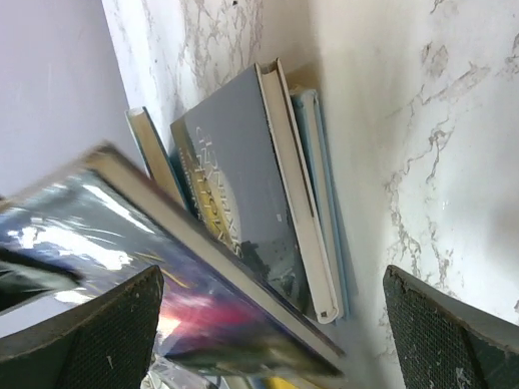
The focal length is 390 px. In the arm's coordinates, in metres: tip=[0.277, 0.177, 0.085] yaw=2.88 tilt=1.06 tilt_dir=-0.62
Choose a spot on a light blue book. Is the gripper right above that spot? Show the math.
Light blue book: at (306, 104)
Spot straight below the gripper: (416, 216)
Offset right in the image ≈ -0.076 m
Offset up in the image ≈ 0.037 m
Image right, in the arm's axes = (cos(yaw), sin(yaw)) = (cos(2.88), sin(2.88)) = (-0.966, 0.259)
Image up, in the arm's axes = (-sin(yaw), cos(yaw)) = (-0.259, -0.966)
Move = offset right × image right + offset up × image up = -0.076 × (-0.966, 0.259) + 0.037 × (-0.259, -0.966) = (0.064, -0.055) m
Target = tip + move = (0.277, 0.177) + (0.064, -0.055) = (0.341, 0.122) m
Length of the move = √(0.064² + (-0.055)²) = 0.084 m
Lined up (within 0.02 m)? 0.084 ≥ 0.02, so no
